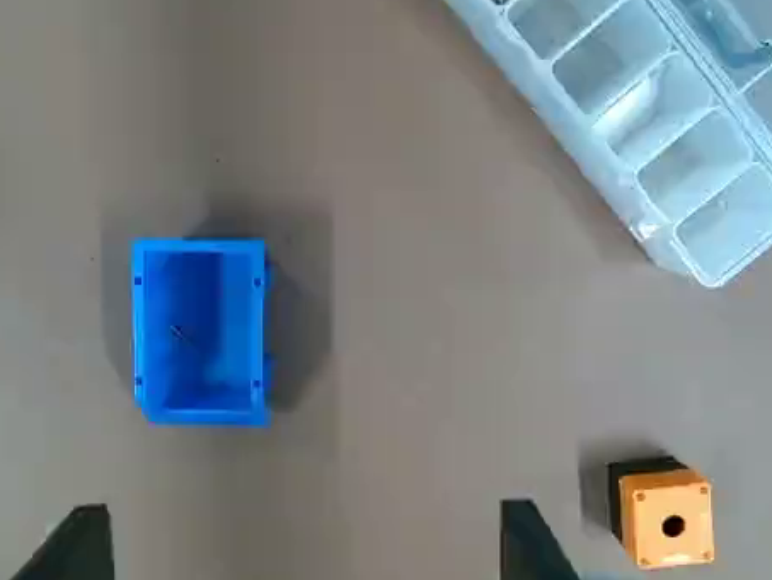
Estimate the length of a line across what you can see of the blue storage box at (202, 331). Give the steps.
True span ≈ 11.1 cm
Edge pixels: (134, 333), (263, 331)
Apparent span = √((263 − 134)² + (333 − 331)²) = 129 px
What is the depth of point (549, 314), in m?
0.638
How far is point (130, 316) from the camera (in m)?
0.644
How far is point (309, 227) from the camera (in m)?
0.631
